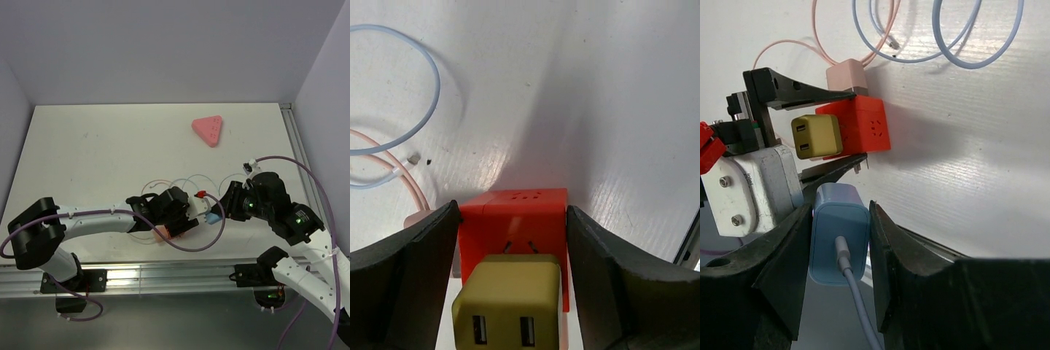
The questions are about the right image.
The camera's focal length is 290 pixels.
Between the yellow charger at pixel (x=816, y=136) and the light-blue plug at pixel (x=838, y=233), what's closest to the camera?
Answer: light-blue plug
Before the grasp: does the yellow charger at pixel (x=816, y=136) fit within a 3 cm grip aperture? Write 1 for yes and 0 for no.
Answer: 0
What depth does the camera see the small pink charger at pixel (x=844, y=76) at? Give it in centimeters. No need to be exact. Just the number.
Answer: 32
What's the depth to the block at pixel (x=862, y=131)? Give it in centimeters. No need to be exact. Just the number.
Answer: 29
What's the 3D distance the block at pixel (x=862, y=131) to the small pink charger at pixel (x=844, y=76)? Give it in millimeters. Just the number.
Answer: 73
